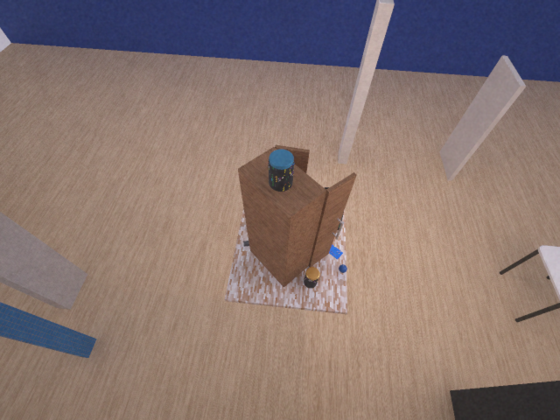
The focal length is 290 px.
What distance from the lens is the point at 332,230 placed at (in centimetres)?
130.3

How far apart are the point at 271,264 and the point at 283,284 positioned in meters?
0.128

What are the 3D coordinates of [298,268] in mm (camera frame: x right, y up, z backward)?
(90, -279, -1399)

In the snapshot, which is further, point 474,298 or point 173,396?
point 474,298

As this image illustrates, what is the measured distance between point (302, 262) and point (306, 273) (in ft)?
0.183

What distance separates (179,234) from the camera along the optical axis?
101.92 inches

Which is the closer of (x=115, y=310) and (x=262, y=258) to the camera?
(x=262, y=258)

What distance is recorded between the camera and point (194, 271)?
2396 mm

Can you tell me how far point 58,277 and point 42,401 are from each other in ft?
2.550

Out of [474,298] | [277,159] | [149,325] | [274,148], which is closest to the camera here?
[277,159]

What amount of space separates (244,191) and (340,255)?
71.4 centimetres

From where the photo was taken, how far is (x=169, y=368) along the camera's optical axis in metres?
2.003

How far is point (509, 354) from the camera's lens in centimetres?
208.6

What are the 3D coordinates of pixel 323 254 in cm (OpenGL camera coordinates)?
(22.0, -22.4, -148.3)

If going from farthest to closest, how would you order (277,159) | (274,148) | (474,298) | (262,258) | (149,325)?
(474,298) → (149,325) → (262,258) → (274,148) → (277,159)

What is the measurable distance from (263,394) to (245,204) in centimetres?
145.1

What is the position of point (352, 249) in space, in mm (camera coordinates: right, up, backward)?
(625, -345, -2530)

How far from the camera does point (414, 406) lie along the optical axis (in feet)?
6.251

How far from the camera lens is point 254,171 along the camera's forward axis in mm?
1018

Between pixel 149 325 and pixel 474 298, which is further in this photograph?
pixel 474 298

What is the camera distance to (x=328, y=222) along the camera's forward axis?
119.0 cm

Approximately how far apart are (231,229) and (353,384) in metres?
1.512

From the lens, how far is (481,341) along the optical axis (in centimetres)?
213.2
